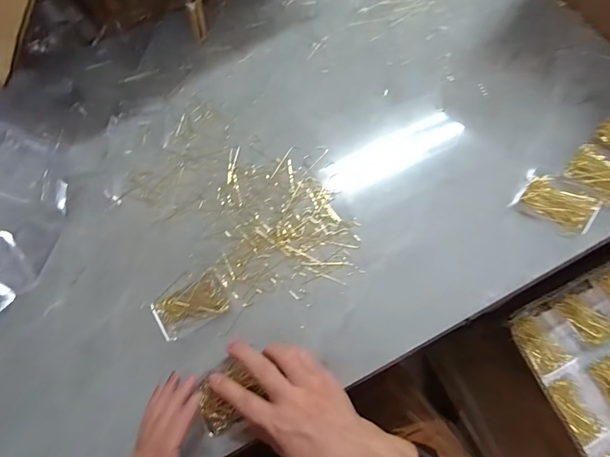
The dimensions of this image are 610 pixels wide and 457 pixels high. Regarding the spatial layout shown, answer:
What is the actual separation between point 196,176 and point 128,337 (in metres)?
0.21

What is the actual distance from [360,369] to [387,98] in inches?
14.13

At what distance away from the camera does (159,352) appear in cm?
38.5

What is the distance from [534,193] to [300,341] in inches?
12.72

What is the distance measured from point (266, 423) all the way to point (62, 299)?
0.922ft

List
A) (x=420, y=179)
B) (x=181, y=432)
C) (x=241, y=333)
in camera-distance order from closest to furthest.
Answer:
(x=181, y=432)
(x=241, y=333)
(x=420, y=179)

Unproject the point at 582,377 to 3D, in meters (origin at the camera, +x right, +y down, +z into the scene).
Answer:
(0.378, 0.203, 0.487)

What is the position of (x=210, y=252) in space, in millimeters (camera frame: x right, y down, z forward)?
(-112, 28, 425)

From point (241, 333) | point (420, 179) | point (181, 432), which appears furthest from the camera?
point (420, 179)

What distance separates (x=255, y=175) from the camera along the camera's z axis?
458mm

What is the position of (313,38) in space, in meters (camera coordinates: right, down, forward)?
(0.013, -0.288, 0.542)

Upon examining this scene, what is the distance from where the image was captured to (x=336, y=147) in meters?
0.47

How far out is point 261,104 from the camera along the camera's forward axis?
50.5cm

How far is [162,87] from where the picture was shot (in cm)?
51.4

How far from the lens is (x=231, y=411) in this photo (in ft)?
1.14

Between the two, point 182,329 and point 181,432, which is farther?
point 182,329

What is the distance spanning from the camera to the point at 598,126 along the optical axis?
454mm

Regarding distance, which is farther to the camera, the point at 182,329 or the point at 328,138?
the point at 328,138

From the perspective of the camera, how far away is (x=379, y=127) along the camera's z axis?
488mm

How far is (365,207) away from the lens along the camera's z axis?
1.435ft

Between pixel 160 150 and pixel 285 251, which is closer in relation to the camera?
pixel 285 251

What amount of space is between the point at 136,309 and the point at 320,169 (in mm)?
274

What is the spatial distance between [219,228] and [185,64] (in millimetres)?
269
